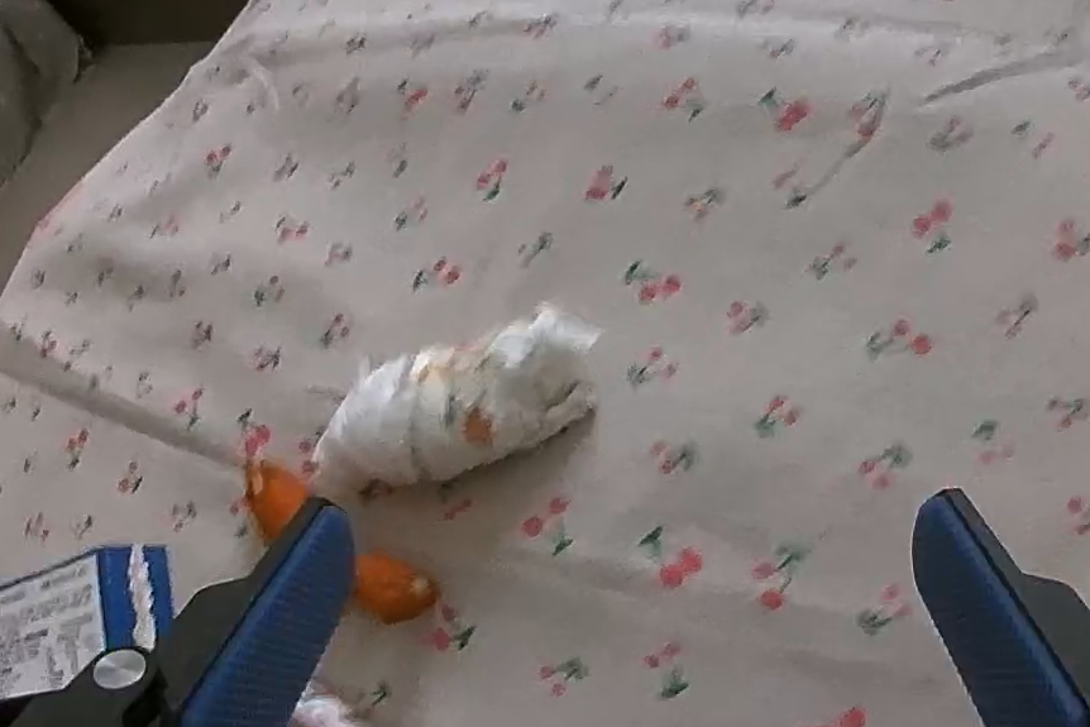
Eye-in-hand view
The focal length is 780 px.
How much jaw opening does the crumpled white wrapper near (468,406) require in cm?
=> 3.8
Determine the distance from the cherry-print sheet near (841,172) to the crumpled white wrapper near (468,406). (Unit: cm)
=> 13.7
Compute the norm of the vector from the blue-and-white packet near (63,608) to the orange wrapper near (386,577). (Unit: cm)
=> 14.4
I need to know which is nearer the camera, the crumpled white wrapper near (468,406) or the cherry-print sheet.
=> crumpled white wrapper
